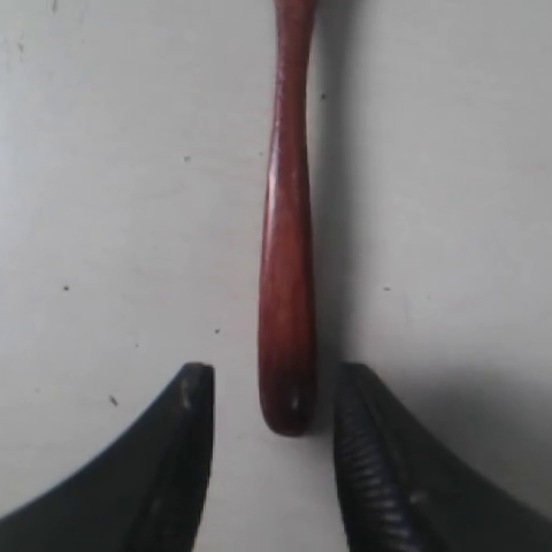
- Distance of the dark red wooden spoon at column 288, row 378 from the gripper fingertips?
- 15 mm.
